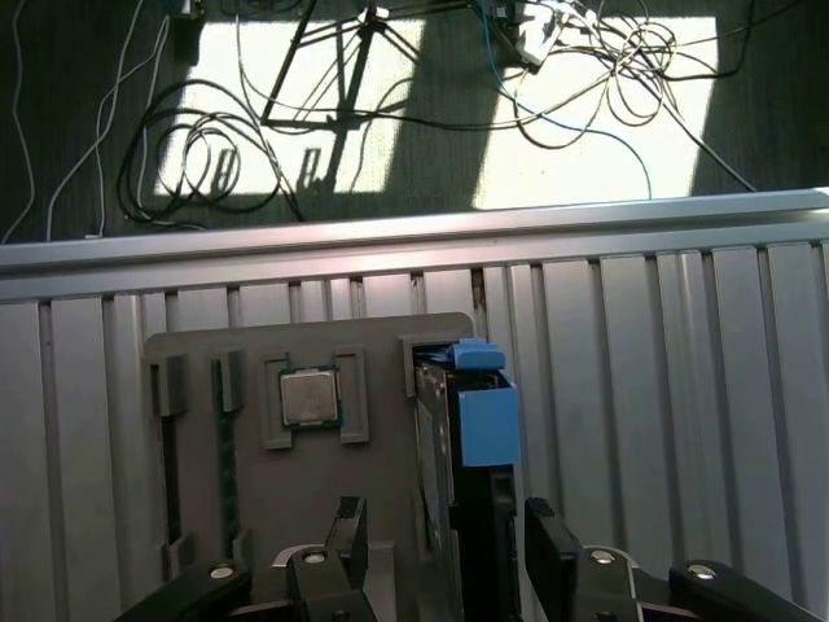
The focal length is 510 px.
From this vantage point, how far off is the disk at 486,420?
7.0 in

The grey tray at 196,390 is how far from the camera?
12.5 in

Teleop here, how wide is the chip at 308,395 so I can set the jaws?
1.4 in

What is the true 3D distance from the chip at 308,395 to the grey tray at 196,390?
2.8 in

